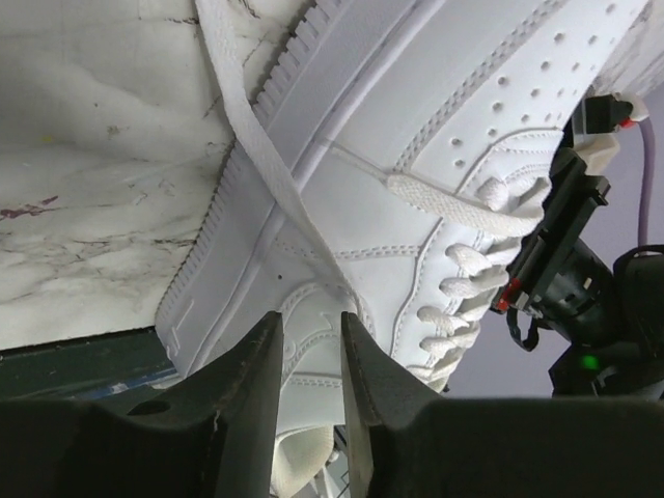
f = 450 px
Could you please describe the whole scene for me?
A white lace-up sneaker lies on its side, seen up close, with a loose lace trailing across a pale, marbled surface. Two dark gripper fingers reach in from the bottom edge. On the right is some black equipment with cables, against a plain greyish background.
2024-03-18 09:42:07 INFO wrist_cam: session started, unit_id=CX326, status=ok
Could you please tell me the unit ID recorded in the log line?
The unit ID is CX326.
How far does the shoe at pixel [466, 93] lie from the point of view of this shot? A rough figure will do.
Approx. 121 mm.
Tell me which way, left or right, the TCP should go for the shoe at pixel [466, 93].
Right.
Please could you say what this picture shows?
It shows a close-up, from a gripper's camera, of a white sneaker with its lace hanging over a marbled surface.
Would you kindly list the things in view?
A white sneaker with laces, a marbled surface, dark gripper fingers, and black equipment with cables.
